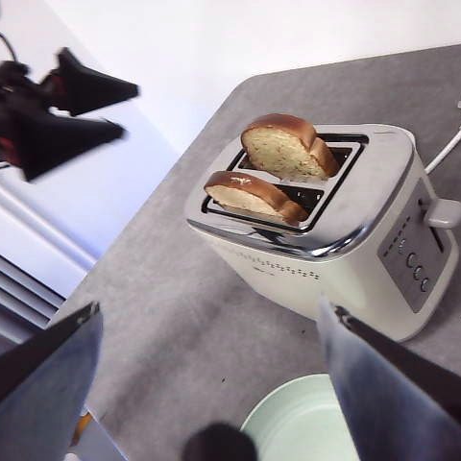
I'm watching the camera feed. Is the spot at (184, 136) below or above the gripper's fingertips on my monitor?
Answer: The spot at (184, 136) appears above the gripper's fingertips in the camera image.
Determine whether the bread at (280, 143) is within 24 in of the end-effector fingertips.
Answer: yes
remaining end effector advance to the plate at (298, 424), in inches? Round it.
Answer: Close to 10 in.
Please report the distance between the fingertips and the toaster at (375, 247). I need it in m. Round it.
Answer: About 0.26 m straight-line.
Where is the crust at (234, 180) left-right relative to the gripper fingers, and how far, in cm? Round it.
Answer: Roughly 2 cm right.
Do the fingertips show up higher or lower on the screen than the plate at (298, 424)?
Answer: In the shot, the fingertips appear higher than the plate at (298, 424).
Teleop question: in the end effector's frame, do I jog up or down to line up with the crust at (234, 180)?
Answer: To aim directly at the crust at (234, 180), the end effector must shift, in its own frame, down.
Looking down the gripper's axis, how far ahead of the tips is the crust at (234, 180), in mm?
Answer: Approximately 281 mm.
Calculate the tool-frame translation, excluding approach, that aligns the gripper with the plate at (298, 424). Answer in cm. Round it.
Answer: The alignment correction needed for the plate at (298, 424) in gripper coordinates is 9 cm right and 29 cm down.
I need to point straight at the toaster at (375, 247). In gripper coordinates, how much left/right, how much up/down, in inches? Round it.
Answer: It's 5 in right and 3 in down in the gripper's frame.
